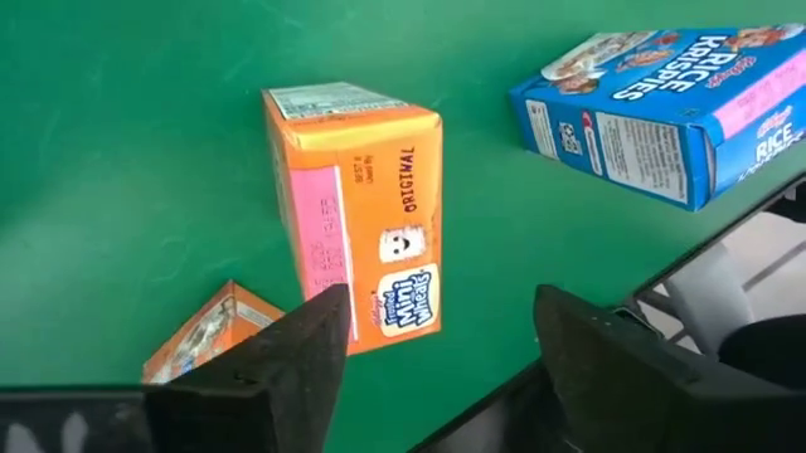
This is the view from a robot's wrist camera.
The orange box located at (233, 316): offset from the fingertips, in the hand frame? That's 9.8 cm to the left, 5.6 cm down and 8.2 cm forward.
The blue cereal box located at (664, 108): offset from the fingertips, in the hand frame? That's 9.1 cm to the right, 4.6 cm up and 7.0 cm forward.
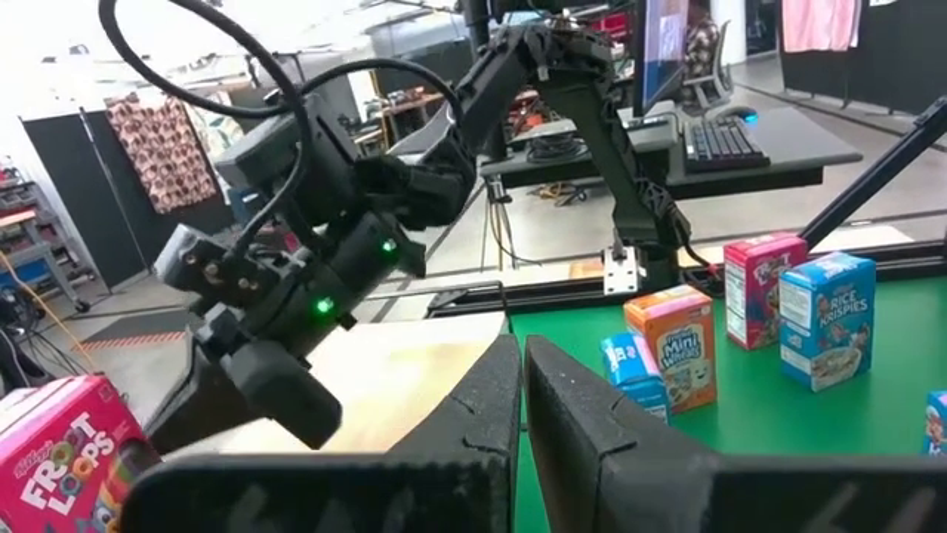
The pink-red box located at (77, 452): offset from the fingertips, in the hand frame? That's 20.0 cm to the left, 10.2 cm down and 8.4 cm forward.
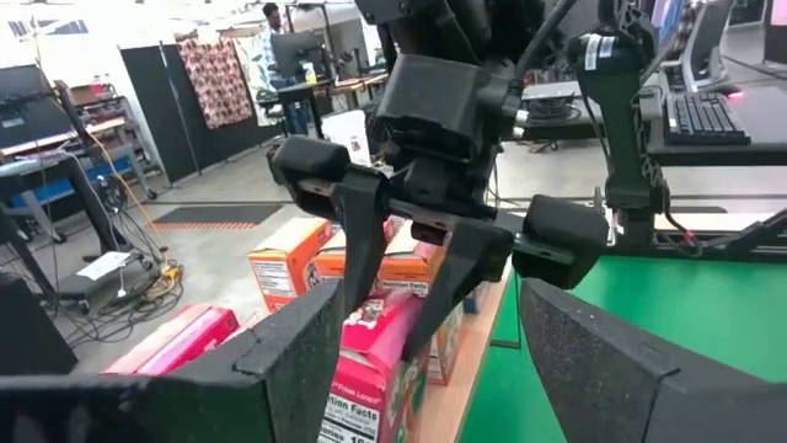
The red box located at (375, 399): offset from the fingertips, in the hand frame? That's 2.0 cm to the left, 7.8 cm down and 4.4 cm forward.
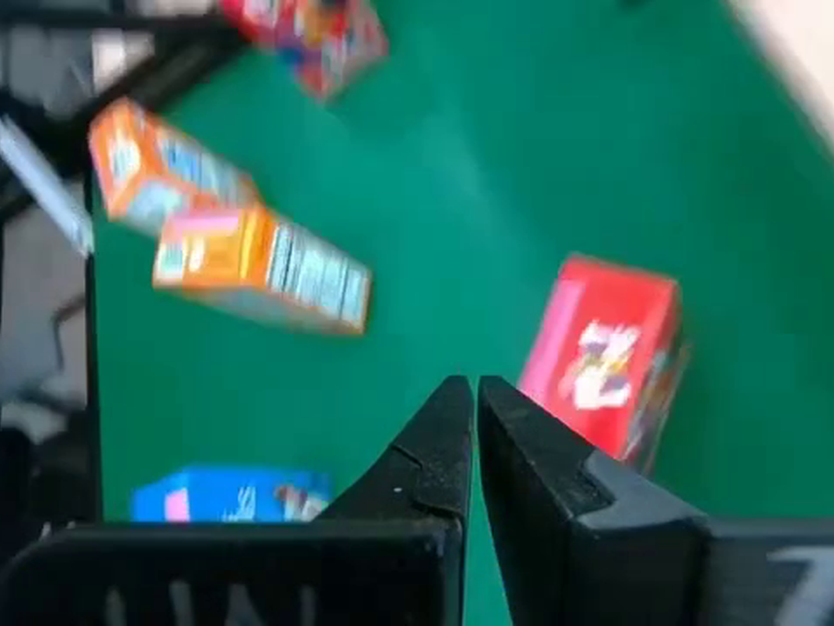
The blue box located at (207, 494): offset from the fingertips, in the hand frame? That's 12.2 cm to the left, 12.9 cm down and 13.5 cm forward.
